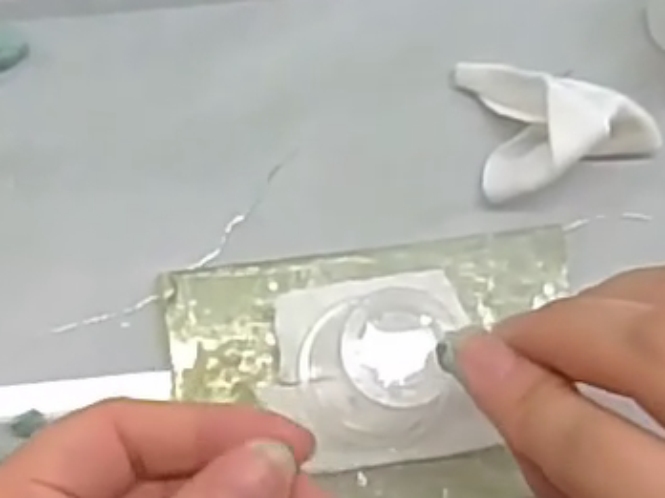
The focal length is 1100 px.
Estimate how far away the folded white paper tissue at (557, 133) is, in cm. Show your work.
Edge pixels: (453, 73), (660, 146)
True size ≈ 5.7 cm
Size in the image = √((660 - 453)² + (146 - 73)²) = 219 px
Depth = focal length × true size / size in the image = 1100 × 5.7 / 219 = 28.6 cm
